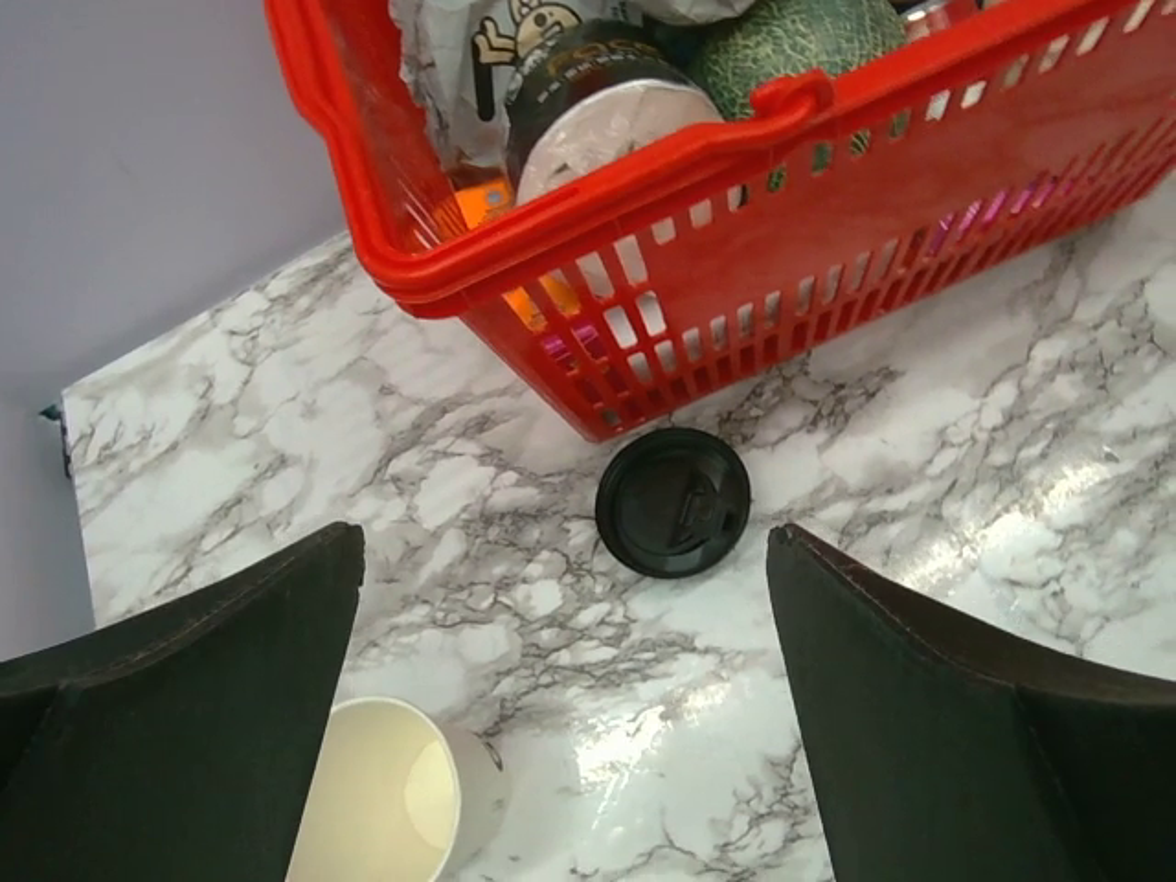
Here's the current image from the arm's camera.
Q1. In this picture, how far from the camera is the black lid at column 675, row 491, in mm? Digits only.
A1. 432

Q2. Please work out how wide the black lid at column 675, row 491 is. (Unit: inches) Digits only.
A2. 3.5

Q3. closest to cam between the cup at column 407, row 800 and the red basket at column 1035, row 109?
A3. red basket

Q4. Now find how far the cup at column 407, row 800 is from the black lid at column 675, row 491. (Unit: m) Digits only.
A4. 0.234

